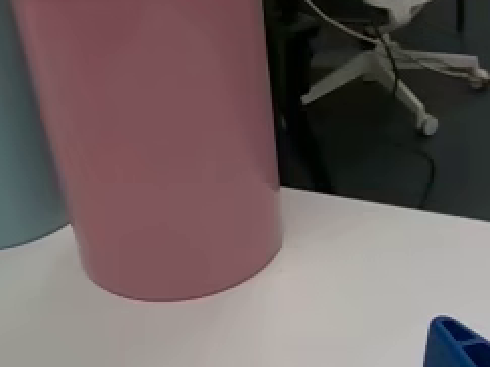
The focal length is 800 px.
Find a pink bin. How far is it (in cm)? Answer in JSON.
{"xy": [148, 71], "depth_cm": 44.6}
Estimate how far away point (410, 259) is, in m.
0.515
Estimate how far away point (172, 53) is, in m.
0.443
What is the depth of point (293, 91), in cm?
117.6
